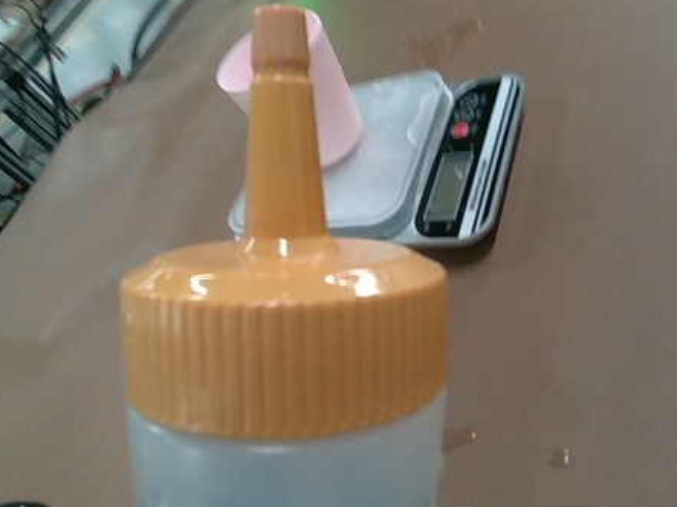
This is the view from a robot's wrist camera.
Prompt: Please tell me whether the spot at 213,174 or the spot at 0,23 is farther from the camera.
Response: spot at 0,23

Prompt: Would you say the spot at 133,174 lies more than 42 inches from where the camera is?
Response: no

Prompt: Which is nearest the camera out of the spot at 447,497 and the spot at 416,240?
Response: spot at 447,497

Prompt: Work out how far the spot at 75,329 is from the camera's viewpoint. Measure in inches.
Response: 20.7

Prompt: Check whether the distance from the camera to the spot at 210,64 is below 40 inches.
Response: yes

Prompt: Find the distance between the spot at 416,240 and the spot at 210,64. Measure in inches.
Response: 18.5

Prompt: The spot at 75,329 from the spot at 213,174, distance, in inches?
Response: 7.3

